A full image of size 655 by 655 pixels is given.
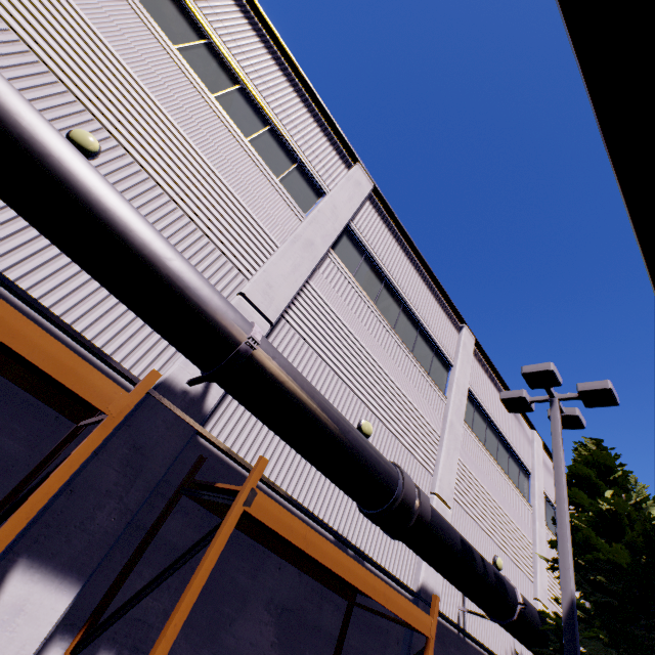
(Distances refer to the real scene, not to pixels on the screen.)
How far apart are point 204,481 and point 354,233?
320 inches

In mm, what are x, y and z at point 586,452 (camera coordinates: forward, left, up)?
(11633, -9215, -4453)

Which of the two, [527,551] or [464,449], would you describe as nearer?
[464,449]

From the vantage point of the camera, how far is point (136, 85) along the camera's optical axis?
21.0 ft

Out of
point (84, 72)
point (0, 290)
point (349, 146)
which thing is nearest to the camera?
point (0, 290)

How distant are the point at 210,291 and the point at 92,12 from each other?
20.4ft

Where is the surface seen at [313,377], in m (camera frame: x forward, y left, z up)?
(7.68, 0.32, -1.16)

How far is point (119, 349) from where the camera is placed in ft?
16.6

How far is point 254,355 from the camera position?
485 cm

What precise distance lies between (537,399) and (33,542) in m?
10.2

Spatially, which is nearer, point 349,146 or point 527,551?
point 349,146

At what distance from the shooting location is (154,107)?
6.54 metres

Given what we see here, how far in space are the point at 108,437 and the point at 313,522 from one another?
14.0 ft

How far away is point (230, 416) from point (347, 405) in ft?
10.4

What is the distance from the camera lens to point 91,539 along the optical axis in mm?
4125

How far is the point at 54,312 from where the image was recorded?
182 inches

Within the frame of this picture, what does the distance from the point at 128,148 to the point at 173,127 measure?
49.2 inches

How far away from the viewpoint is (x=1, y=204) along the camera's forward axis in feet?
14.8

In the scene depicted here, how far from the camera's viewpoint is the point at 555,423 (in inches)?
311

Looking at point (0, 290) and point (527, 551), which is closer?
point (0, 290)

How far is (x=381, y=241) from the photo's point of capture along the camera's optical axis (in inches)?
451

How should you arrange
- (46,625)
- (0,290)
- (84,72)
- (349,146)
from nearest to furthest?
(46,625), (0,290), (84,72), (349,146)

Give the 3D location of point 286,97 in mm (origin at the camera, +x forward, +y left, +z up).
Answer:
(9688, 1226, 6796)
